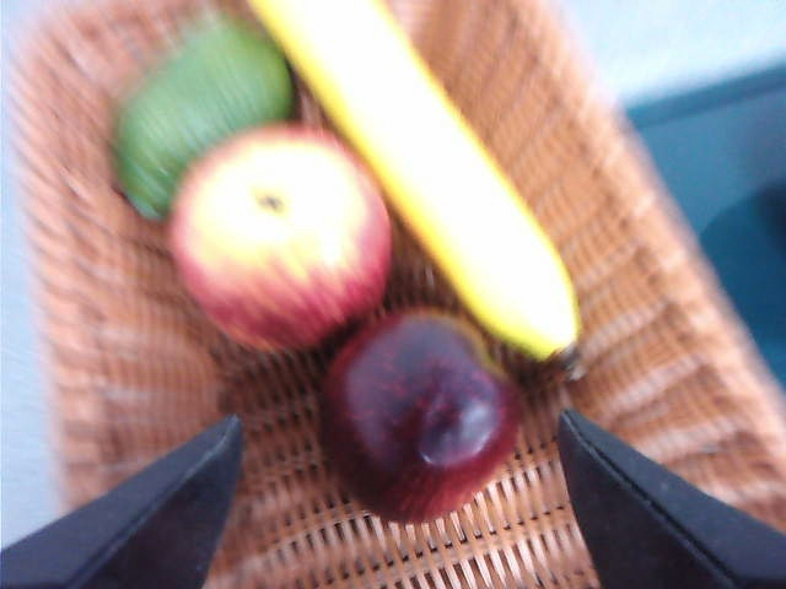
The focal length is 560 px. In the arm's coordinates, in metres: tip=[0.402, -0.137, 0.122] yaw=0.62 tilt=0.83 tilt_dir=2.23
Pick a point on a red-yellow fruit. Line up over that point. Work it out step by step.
Red-yellow fruit: pixel (280, 233)
Going straight down, the gripper lands at: (411, 455)
Offset right in the image: about -0.037 m
Offset up in the image: about 0.061 m
Image right, in the arm's axes = (cos(yaw), sin(yaw)) = (cos(0.62), sin(0.62)) = (0.814, 0.581)
Image up, in the arm's axes = (-sin(yaw), cos(yaw)) = (-0.581, 0.814)
Move = offset right * image right + offset up * image up = -0.037 * (0.814, 0.581) + 0.061 * (-0.581, 0.814) = (-0.066, 0.028) m
New position = tip + move = (0.402, -0.137) + (-0.066, 0.028) = (0.336, -0.109) m
Distance to move = sqrt((-0.066)^2 + 0.028^2) = 0.072 m
Lined up already (within 0.02 m)? 0.072 >= 0.02, so no
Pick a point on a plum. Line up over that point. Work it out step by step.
Plum: pixel (418, 423)
Going straight down, the gripper lands at: (411, 455)
Offset right in the image: about 0.002 m
Offset up in the image: about 0.007 m
Image right, in the arm's axes = (cos(yaw), sin(yaw)) = (cos(0.62), sin(0.62)) = (0.814, 0.581)
Image up, in the arm's axes = (-sin(yaw), cos(yaw)) = (-0.581, 0.814)
Move = offset right * image right + offset up * image up = 0.002 * (0.814, 0.581) + 0.007 * (-0.581, 0.814) = (-0.002, 0.007) m
New position = tip + move = (0.402, -0.137) + (-0.002, 0.007) = (0.400, -0.130) m
Distance to move = sqrt((-0.002)^2 + 0.007^2) = 0.007 m
Lined up already (within 0.02 m)? 0.007 < 0.02, so yes
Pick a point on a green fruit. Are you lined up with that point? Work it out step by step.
Green fruit: pixel (203, 104)
Going straight down, the gripper lands at: (411, 455)
Offset right in the image: about -0.071 m
Offset up in the image: about 0.121 m
Image right, in the arm's axes = (cos(yaw), sin(yaw)) = (cos(0.62), sin(0.62)) = (0.814, 0.581)
Image up, in the arm's axes = (-sin(yaw), cos(yaw)) = (-0.581, 0.814)
Move = offset right * image right + offset up * image up = -0.071 * (0.814, 0.581) + 0.121 * (-0.581, 0.814) = (-0.128, 0.057) m
New position = tip + move = (0.402, -0.137) + (-0.128, 0.057) = (0.274, -0.080) m
Distance to move = sqrt((-0.128)^2 + 0.057^2) = 0.140 m
Lined up (within 0.02 m)? 0.140 >= 0.02, so no
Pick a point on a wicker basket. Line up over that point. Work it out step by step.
Wicker basket: pixel (639, 368)
Going straight down, the gripper lands at: (411, 455)
Offset right in the image: about 0.074 m
Offset up in the image: about 0.032 m
Image right, in the arm's axes = (cos(yaw), sin(yaw)) = (cos(0.62), sin(0.62)) = (0.814, 0.581)
Image up, in the arm's axes = (-sin(yaw), cos(yaw)) = (-0.581, 0.814)
Move = offset right * image right + offset up * image up = 0.074 * (0.814, 0.581) + 0.032 * (-0.581, 0.814) = (0.042, 0.069) m
New position = tip + move = (0.402, -0.137) + (0.042, 0.069) = (0.444, -0.068) m
Distance to move = sqrt(0.042^2 + 0.069^2) = 0.081 m
Lined up already (within 0.02 m)? 0.081 >= 0.02, so no
